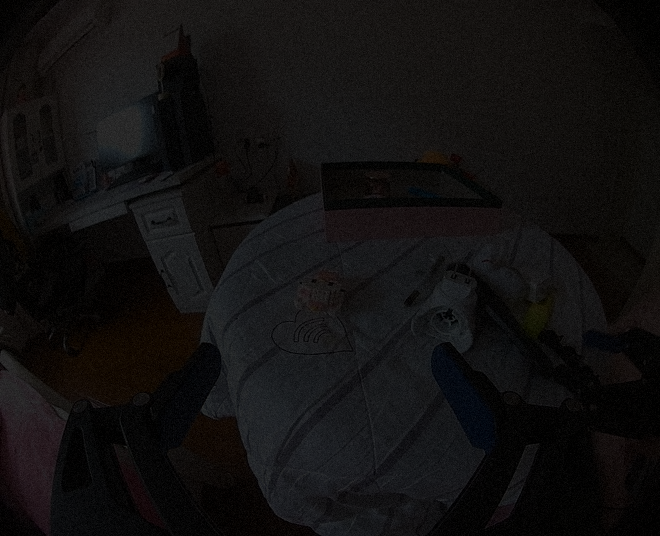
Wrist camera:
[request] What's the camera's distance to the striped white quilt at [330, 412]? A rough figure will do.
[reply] 154 millimetres
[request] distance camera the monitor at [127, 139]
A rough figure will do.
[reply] 984 millimetres
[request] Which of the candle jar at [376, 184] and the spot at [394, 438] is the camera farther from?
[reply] The candle jar at [376, 184]
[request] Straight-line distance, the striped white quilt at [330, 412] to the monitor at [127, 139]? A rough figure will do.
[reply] 1637 millimetres
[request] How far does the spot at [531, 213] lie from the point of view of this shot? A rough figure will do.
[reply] 1508 millimetres
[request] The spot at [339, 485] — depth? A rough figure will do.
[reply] 129 millimetres
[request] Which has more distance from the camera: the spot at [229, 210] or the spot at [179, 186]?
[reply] The spot at [229, 210]
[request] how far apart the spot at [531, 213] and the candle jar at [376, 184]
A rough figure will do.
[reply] 1963 millimetres
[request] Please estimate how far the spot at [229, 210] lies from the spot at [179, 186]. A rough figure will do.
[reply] 344 millimetres
